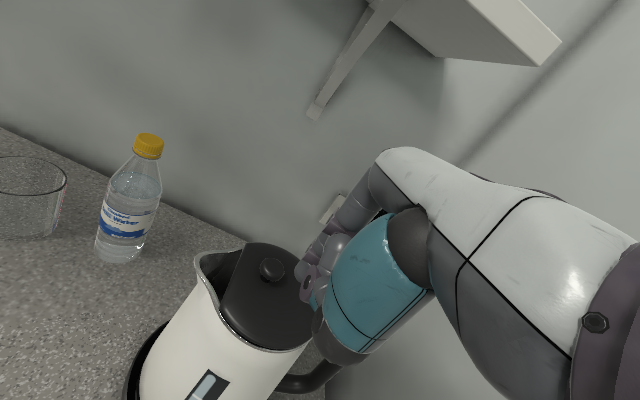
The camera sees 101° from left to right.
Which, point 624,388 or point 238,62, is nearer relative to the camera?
point 624,388

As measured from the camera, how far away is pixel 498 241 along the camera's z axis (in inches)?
2.72

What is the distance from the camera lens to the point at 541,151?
1.225 feet

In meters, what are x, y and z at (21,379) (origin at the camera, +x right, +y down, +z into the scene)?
(-0.311, 0.187, 0.276)

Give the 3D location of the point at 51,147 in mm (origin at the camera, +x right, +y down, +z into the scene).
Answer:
(-522, -102, 515)

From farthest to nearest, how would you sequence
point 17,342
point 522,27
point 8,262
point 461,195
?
point 8,262 → point 17,342 → point 522,27 → point 461,195

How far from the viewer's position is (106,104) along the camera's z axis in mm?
472

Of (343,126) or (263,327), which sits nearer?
(263,327)

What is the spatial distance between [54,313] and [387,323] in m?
0.433

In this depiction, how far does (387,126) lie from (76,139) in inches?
23.14

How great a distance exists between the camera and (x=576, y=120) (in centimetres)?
35.0

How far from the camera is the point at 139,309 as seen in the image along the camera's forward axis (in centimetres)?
38.3

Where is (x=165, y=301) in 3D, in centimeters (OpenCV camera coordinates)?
(-23.9, 15.7, 41.1)

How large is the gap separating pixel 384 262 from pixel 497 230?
0.037 m

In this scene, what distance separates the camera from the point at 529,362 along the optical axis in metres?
0.057

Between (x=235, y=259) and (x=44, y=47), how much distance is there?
1.595 feet

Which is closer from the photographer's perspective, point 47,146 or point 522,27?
point 522,27

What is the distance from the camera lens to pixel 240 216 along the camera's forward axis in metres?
0.587

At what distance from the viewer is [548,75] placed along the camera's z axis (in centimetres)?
42.7

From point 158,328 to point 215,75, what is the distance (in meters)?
0.394

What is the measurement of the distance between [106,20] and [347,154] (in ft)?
1.436

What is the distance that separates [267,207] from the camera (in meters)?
0.574

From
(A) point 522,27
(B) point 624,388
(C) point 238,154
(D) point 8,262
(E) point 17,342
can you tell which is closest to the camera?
(B) point 624,388
